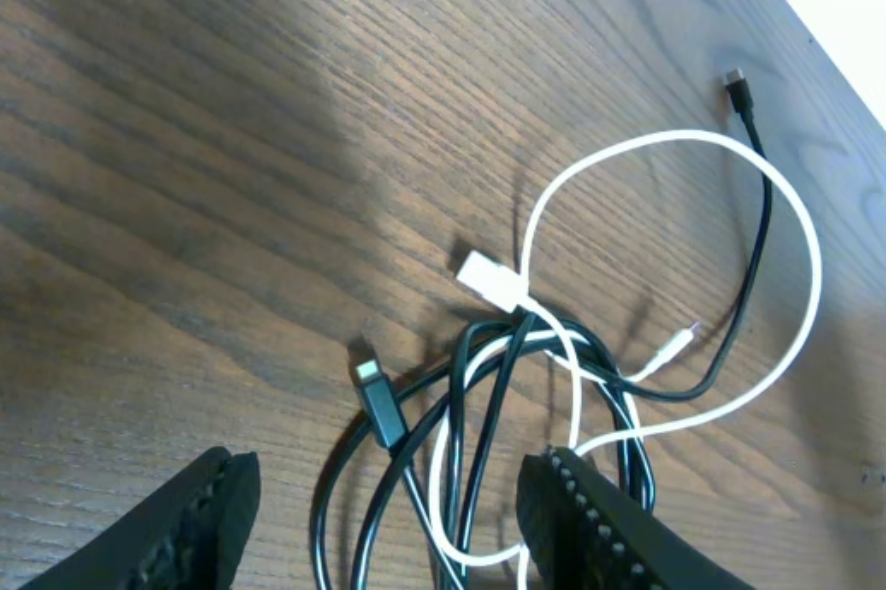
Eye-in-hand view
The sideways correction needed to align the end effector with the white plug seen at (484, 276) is 35 mm to the right.
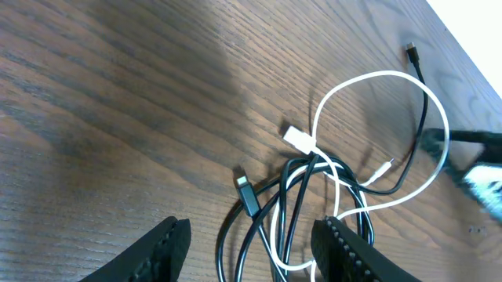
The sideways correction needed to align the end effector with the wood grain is 60 mm to the left.
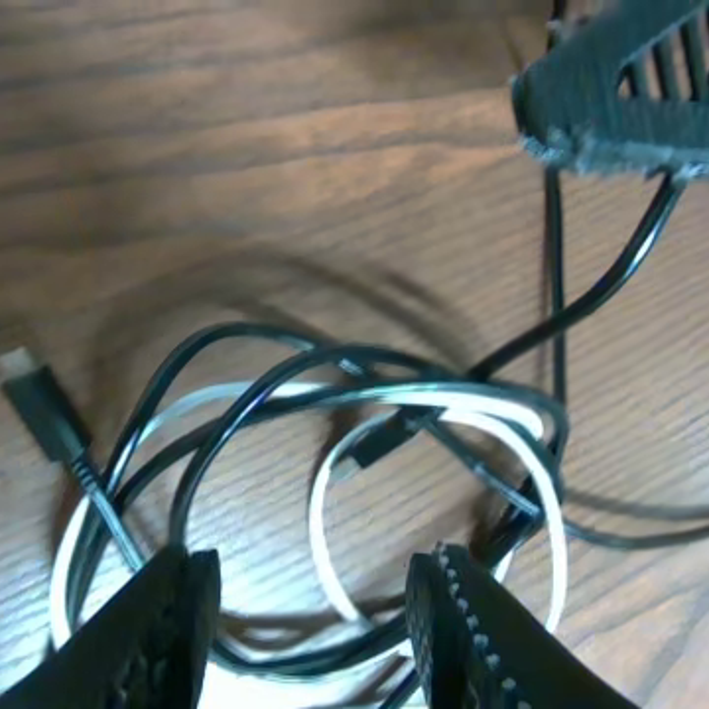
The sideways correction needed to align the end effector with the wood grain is 64 mm to the left.
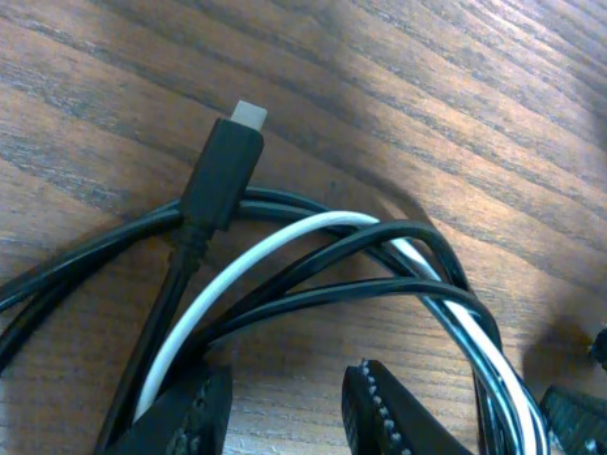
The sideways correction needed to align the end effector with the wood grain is 66 mm to the right.
